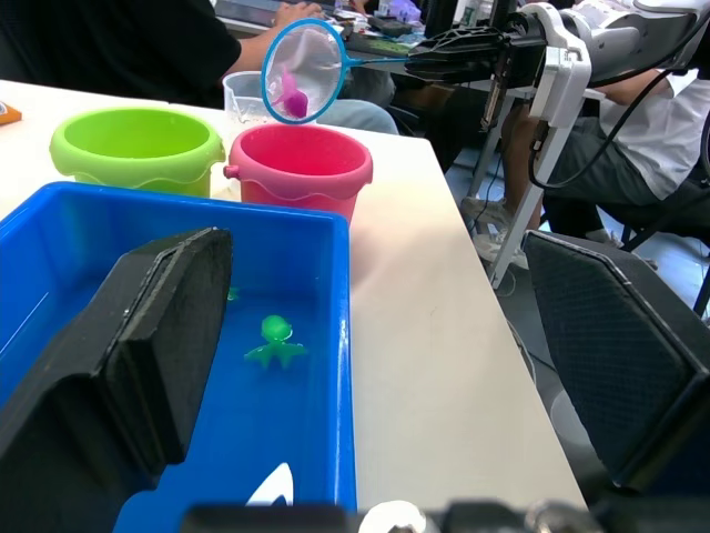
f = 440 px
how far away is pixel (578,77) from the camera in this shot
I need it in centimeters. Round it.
33
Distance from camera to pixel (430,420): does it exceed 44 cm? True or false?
False
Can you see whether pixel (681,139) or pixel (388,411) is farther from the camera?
pixel (681,139)
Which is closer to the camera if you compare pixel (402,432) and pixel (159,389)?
pixel (159,389)
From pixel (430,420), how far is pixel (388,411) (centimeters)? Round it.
3
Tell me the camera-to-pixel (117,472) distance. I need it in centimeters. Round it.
6
